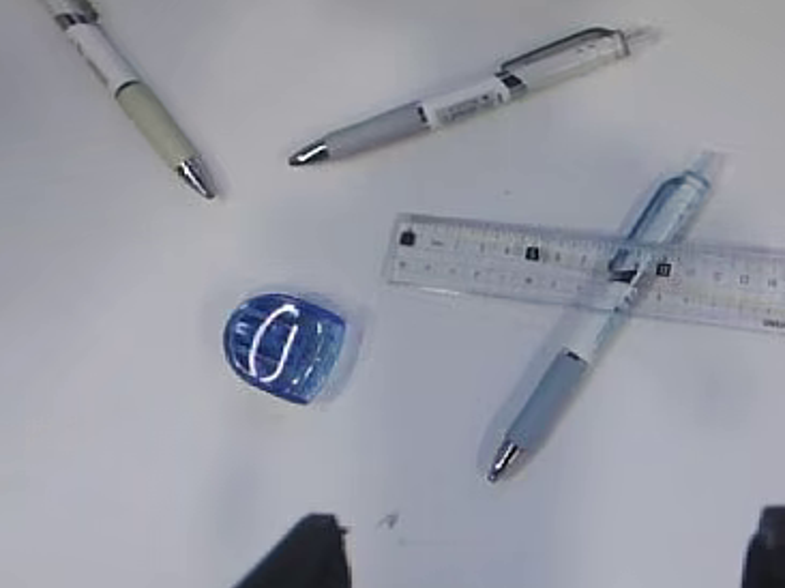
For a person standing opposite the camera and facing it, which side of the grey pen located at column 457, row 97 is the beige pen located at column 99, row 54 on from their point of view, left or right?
right
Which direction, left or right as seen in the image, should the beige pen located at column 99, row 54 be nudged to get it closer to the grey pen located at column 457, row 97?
right
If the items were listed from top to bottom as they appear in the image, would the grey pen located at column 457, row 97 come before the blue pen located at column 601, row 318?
yes
